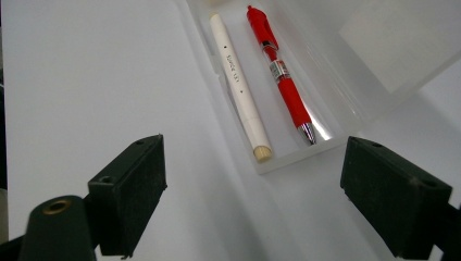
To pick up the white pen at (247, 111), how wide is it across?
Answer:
13 millimetres.
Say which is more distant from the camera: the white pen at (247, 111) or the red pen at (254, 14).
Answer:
The red pen.
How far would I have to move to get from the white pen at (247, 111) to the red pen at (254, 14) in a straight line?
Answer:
100 millimetres.
